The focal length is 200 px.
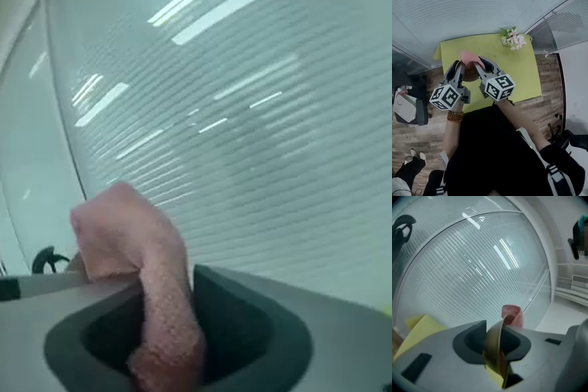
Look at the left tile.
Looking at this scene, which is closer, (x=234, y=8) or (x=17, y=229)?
(x=234, y=8)

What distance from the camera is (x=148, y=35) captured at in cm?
41.2

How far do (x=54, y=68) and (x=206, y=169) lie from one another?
2.494ft

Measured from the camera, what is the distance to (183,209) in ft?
1.601

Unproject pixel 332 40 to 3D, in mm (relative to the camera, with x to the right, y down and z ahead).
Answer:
(260, -274, 266)

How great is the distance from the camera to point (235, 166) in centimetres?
40.9

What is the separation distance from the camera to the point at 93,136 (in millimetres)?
569

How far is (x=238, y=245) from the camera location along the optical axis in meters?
0.452

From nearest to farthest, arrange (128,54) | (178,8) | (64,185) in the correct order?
(178,8), (128,54), (64,185)

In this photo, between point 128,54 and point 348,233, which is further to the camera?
point 128,54

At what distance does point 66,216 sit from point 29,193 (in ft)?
1.269

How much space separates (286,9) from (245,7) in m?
0.087

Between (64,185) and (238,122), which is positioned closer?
(238,122)

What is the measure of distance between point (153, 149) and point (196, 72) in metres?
0.212

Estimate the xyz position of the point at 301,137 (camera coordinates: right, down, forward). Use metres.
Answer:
(0.197, -0.104, 0.342)

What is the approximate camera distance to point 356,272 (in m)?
0.353

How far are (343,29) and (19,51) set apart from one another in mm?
1501

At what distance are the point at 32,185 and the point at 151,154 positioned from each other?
31.66 inches

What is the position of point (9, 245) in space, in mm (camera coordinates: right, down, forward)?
(-1569, 476, 1319)

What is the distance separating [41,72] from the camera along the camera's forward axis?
2.114 ft

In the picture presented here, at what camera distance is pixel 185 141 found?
17.43 inches

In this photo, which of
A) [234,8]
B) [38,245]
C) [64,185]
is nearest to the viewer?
[234,8]

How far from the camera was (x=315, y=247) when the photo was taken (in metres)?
0.380
